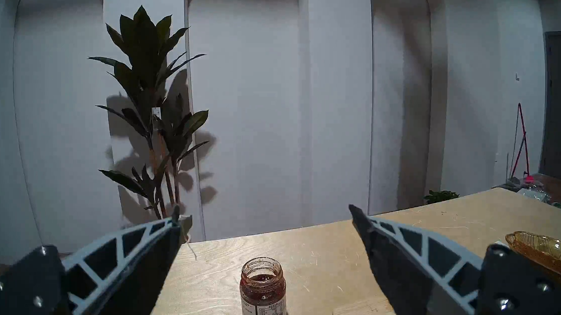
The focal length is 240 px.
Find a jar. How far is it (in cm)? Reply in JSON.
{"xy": [262, 286], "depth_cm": 27.5}
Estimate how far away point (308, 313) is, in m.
0.319
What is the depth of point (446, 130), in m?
2.011
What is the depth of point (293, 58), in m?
1.789
